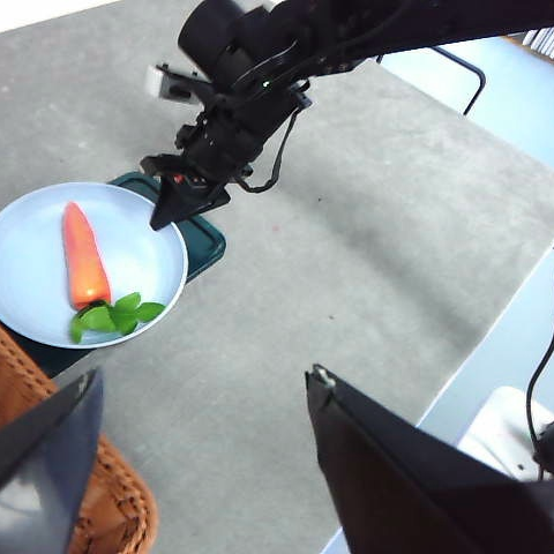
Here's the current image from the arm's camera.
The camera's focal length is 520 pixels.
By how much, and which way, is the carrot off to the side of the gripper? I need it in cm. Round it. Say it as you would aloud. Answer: left: twelve centimetres
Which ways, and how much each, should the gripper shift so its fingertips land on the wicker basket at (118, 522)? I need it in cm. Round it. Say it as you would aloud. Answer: left: six centimetres; down: twenty-two centimetres; forward: eighteen centimetres
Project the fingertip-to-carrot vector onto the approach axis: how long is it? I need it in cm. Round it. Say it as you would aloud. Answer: thirty-seven centimetres
